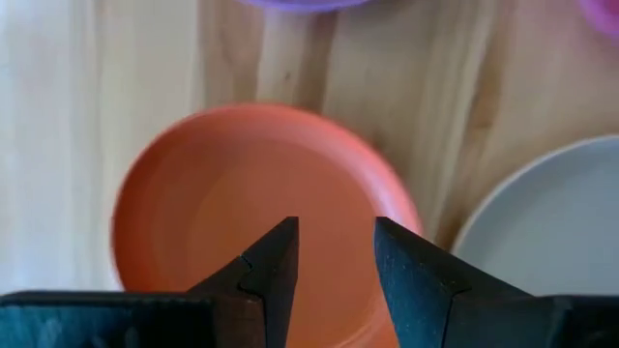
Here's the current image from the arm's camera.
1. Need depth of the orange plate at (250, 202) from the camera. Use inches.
Close to 8.5 in.
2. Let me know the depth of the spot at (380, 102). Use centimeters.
Its depth is about 19.8 cm.
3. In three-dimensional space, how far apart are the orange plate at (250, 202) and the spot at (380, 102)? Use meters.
They're about 0.109 m apart.
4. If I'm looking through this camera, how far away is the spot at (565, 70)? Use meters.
Looks like 0.183 m.
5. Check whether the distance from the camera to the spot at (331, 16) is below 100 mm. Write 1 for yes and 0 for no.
0
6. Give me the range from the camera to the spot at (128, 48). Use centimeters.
It's 20.8 cm away.
